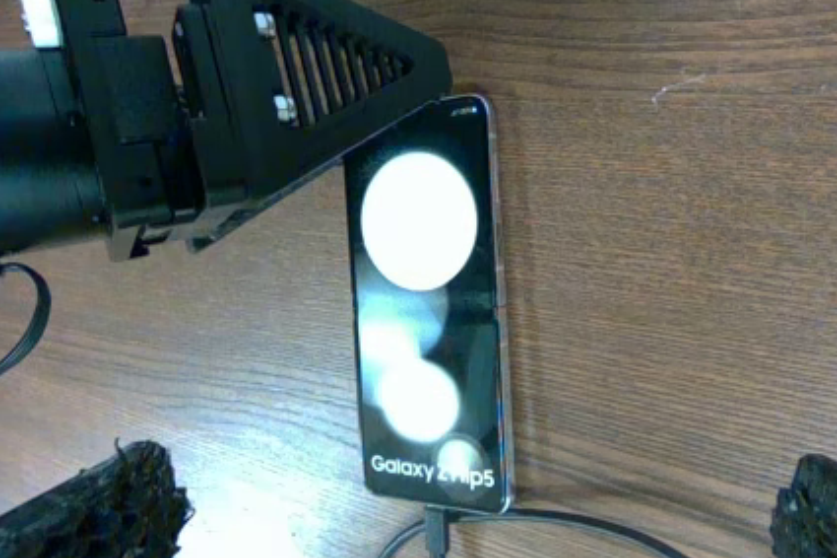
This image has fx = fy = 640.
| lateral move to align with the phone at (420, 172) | left: 28 mm |
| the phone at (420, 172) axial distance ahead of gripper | 176 mm |
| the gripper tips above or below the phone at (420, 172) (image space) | below |
